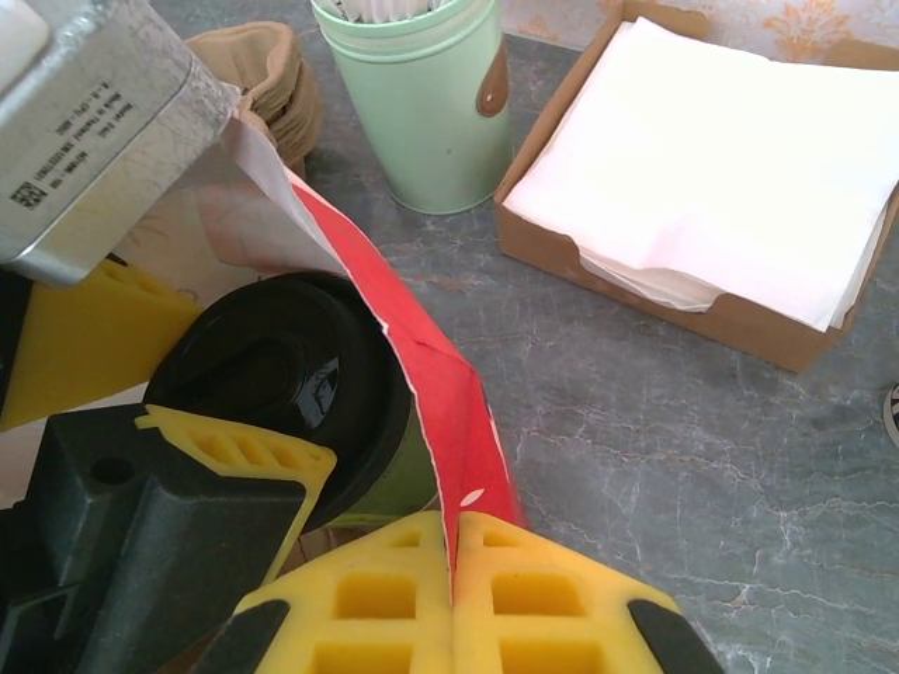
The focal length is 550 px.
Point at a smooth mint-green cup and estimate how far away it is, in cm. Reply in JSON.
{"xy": [426, 77], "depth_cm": 31.0}
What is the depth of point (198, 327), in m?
0.18
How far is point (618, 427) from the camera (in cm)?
32.7
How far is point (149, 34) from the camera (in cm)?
7.4
